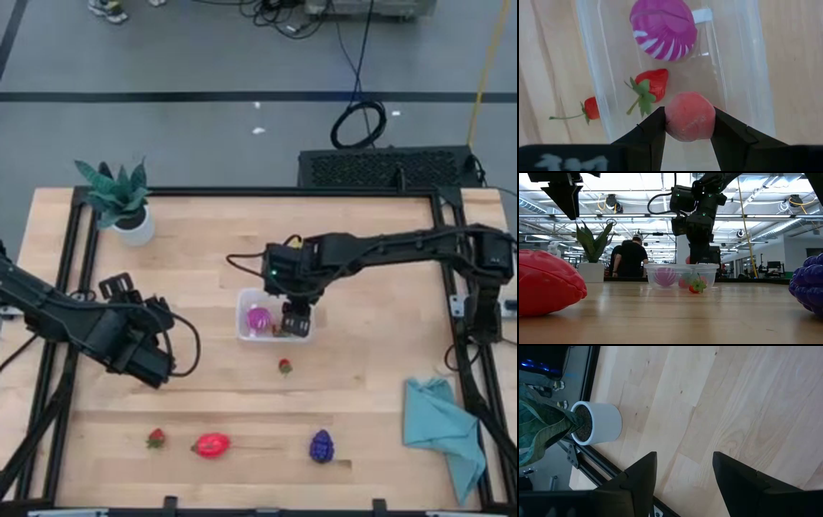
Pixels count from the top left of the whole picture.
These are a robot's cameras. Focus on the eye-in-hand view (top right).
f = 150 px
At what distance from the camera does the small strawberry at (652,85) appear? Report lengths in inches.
5.2 in.
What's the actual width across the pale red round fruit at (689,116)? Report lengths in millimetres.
29 mm.
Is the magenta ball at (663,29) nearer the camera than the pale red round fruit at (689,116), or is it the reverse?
The pale red round fruit.
